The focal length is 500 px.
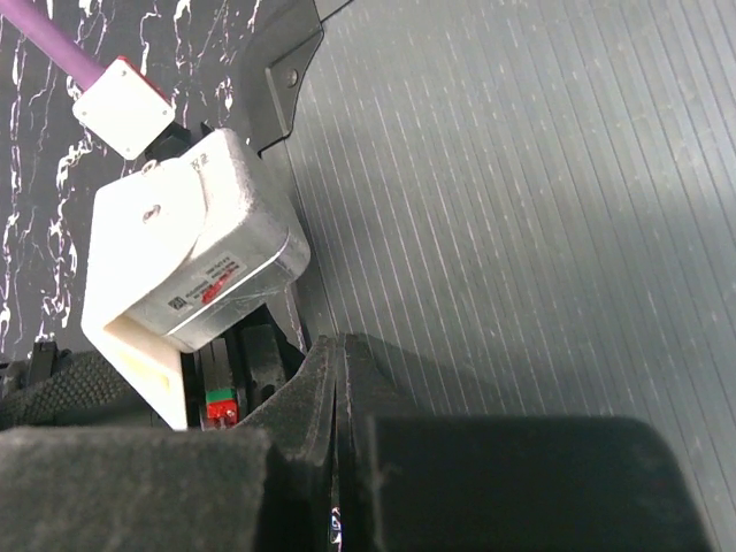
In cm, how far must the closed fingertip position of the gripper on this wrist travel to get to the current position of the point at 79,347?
36.4

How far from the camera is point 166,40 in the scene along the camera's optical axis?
0.337 meters

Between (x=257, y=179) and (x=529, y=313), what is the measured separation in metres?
0.073

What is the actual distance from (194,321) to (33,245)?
43.7 centimetres

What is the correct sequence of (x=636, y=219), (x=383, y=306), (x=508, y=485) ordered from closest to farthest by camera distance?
1. (x=508, y=485)
2. (x=636, y=219)
3. (x=383, y=306)

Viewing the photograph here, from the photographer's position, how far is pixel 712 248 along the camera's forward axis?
105 mm

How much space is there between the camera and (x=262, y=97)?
0.164 m

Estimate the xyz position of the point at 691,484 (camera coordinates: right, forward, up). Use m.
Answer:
(0.021, 0.032, -0.013)

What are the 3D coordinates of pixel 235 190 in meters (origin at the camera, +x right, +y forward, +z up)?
(-0.028, 0.106, 0.018)

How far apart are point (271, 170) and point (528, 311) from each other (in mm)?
92

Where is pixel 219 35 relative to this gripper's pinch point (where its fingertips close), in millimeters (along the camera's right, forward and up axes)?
(-80, 163, 172)

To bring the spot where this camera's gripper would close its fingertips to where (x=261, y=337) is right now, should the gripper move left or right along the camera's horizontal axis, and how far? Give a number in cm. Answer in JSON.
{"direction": "left", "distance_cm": 1.9}

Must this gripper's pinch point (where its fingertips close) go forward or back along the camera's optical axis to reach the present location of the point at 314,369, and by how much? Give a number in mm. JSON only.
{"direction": "back", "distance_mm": 38}

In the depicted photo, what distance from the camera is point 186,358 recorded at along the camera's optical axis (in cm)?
13.8

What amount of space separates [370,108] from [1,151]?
497mm

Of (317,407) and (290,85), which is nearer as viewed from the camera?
(317,407)

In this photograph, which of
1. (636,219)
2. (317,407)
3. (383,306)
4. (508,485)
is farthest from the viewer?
(383,306)

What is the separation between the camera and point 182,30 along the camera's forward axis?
0.328m

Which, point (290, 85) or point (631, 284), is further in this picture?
point (290, 85)

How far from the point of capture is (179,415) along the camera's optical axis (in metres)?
0.127

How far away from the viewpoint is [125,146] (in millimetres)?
126

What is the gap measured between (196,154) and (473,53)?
0.243 feet

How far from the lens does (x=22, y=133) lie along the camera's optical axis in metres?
0.450

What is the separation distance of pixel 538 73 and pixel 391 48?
42mm

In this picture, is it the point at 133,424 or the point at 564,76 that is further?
the point at 133,424

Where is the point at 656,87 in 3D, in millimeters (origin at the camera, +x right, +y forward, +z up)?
(61, 108, 40)

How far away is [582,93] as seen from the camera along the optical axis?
115 millimetres
